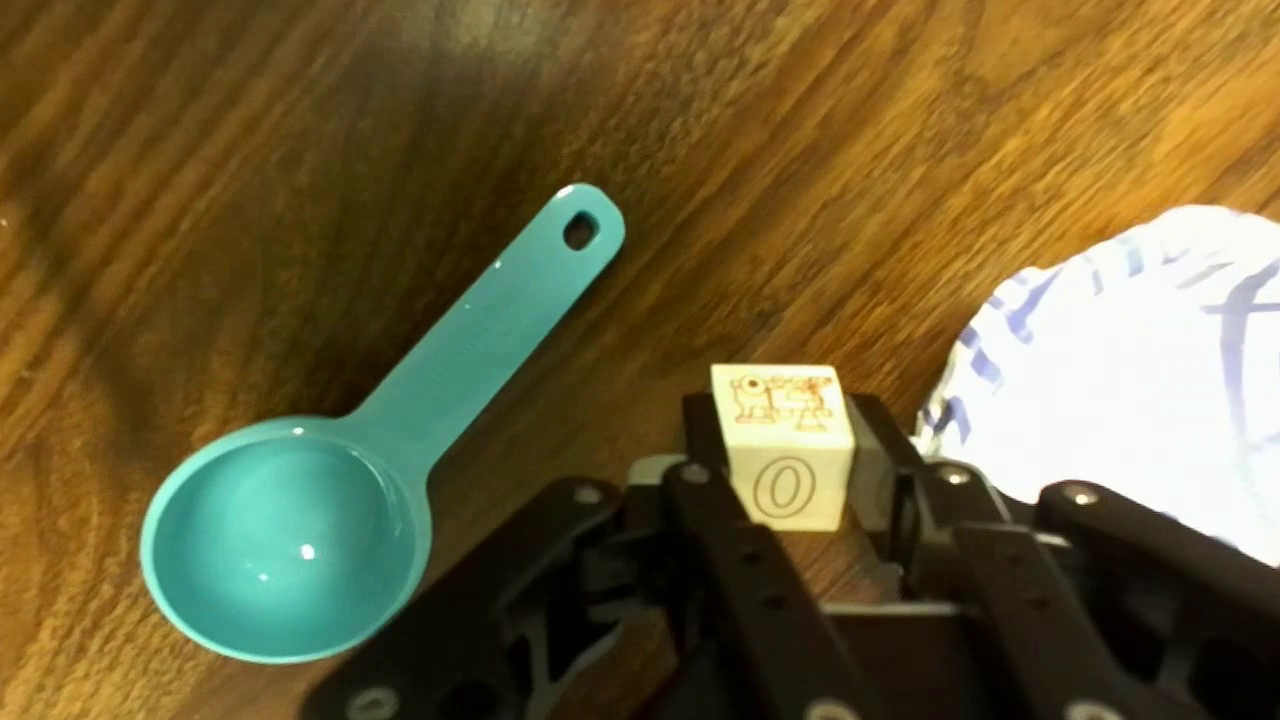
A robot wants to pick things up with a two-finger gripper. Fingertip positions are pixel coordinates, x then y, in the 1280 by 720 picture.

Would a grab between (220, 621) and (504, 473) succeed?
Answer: Yes

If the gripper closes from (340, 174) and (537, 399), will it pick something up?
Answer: No

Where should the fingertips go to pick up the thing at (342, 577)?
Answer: [[248, 349], [458, 535]]

